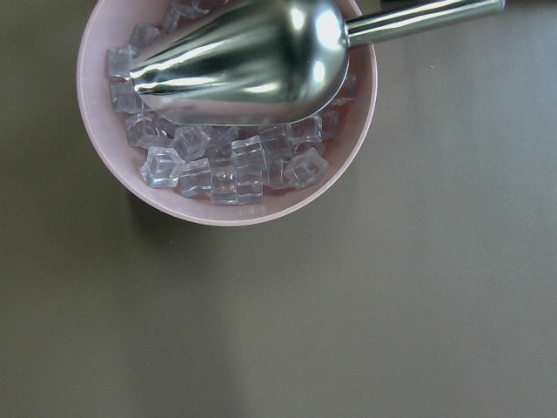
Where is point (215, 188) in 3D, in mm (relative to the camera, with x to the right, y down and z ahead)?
(-49, -15, 310)

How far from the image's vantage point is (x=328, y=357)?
35.9cm

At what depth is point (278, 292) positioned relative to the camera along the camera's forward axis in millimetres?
359

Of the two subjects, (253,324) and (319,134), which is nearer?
(319,134)

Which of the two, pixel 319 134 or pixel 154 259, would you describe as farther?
pixel 154 259

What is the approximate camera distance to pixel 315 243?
36.1cm

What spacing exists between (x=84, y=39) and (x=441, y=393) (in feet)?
1.318

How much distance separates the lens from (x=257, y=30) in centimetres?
25.4

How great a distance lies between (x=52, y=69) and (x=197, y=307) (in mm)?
248

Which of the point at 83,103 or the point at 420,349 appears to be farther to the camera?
the point at 420,349

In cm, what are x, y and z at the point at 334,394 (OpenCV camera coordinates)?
(4.9, 16.7, 35.8)

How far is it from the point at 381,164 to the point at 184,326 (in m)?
0.228

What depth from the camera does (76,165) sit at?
35.6 cm

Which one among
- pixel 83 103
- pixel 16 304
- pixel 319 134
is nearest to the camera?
pixel 83 103

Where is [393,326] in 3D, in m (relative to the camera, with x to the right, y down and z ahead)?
(0.102, 0.106, 0.361)

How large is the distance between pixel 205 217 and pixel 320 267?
0.435 ft

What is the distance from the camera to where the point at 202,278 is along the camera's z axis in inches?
14.04

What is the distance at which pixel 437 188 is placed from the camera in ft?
1.199

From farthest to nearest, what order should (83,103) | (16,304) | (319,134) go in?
(16,304) > (319,134) > (83,103)

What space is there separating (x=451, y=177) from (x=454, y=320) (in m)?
0.129

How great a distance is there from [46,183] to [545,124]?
1.490ft

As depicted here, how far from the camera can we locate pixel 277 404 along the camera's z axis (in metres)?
0.356

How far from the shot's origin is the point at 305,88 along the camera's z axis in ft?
0.861
